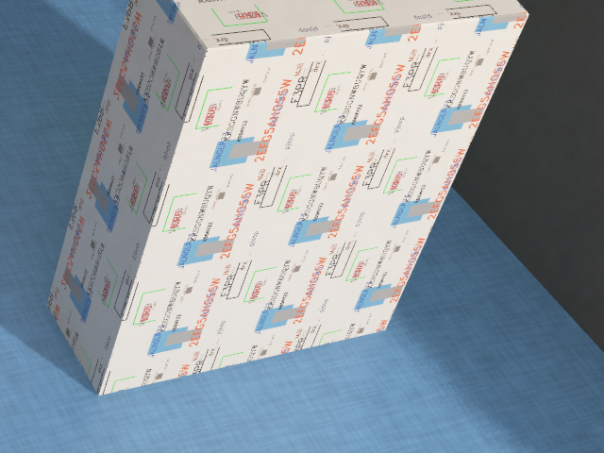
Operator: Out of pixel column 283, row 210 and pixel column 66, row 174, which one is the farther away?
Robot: Pixel column 66, row 174
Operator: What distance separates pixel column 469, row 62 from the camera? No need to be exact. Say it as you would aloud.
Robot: Seventy-six centimetres
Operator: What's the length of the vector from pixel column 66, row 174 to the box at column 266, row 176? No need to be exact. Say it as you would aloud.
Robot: Nineteen centimetres
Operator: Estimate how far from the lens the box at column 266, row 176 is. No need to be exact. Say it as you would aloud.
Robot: Seventy-five centimetres
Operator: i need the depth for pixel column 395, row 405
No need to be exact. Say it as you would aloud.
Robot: Eighty-five centimetres
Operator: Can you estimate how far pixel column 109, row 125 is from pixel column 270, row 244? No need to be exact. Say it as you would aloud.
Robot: Nine centimetres
